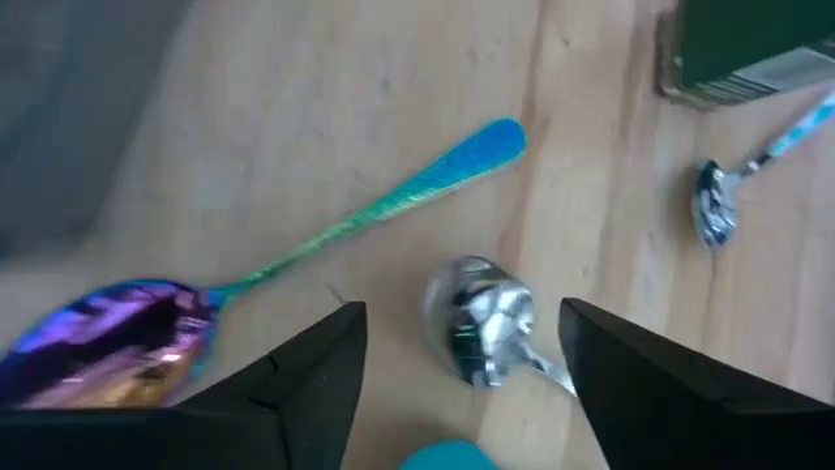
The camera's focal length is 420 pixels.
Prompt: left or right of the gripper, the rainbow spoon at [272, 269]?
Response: left

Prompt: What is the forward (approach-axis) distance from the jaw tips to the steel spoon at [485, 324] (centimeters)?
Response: about 1.7 cm

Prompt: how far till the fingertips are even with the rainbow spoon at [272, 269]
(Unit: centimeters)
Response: about 2.4 cm

